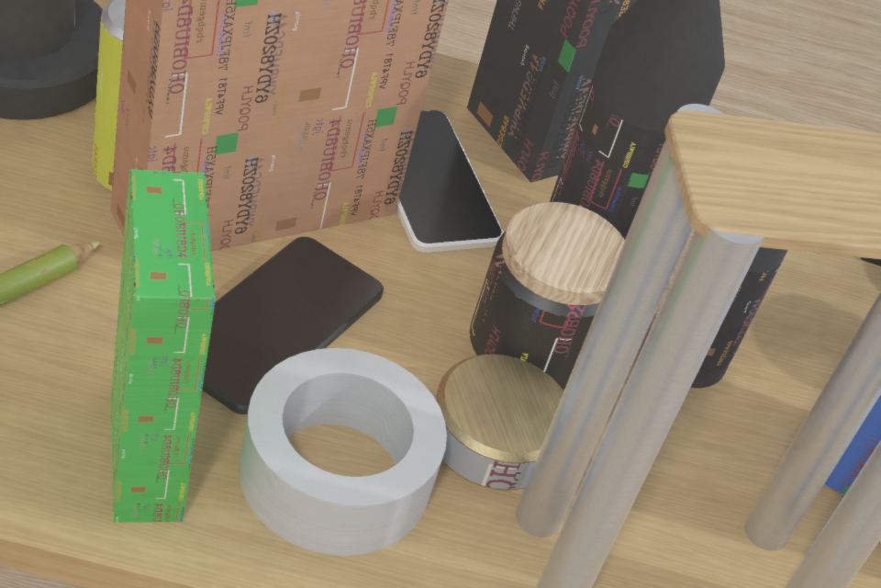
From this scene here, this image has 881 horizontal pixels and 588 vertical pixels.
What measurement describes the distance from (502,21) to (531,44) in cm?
3.7

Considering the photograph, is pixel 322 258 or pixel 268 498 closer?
pixel 268 498

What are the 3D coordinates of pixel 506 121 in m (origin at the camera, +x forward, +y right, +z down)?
(1.131, 0.049, -0.128)

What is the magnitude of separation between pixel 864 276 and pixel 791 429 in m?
0.183

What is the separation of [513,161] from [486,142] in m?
0.027

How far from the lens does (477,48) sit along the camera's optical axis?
282.9cm

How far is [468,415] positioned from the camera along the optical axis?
0.907 meters

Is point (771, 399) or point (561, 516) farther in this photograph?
point (771, 399)

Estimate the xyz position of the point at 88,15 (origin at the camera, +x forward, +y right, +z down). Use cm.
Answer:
(109.8, -25.5, -20.1)

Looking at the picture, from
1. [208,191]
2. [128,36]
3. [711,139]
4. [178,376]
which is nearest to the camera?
[711,139]

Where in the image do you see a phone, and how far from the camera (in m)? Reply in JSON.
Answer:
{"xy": [443, 192], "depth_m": 1.085}

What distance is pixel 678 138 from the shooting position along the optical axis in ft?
2.235

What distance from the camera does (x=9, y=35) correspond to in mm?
1034

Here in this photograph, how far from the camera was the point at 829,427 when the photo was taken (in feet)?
2.783

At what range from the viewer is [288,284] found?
38.95 inches

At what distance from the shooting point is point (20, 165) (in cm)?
102.6

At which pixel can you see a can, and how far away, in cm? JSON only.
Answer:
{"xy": [496, 418], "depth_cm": 91.0}

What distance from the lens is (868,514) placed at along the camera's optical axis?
0.797 metres

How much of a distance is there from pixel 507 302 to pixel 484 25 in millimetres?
2016
